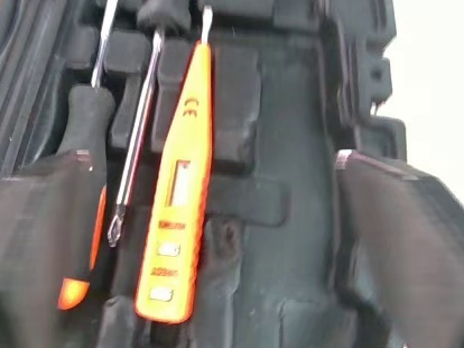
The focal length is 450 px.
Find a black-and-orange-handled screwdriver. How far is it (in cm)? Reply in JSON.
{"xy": [168, 275], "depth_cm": 14.3}
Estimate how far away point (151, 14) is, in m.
0.190
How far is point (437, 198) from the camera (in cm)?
8.1
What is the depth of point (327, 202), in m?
0.174
